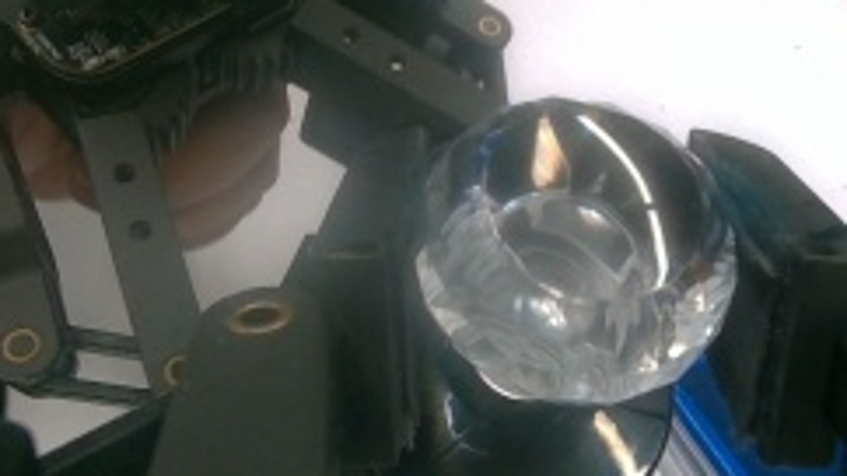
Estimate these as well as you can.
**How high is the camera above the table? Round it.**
22 centimeters.

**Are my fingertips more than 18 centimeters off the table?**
No.

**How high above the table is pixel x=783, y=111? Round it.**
0 centimeters.

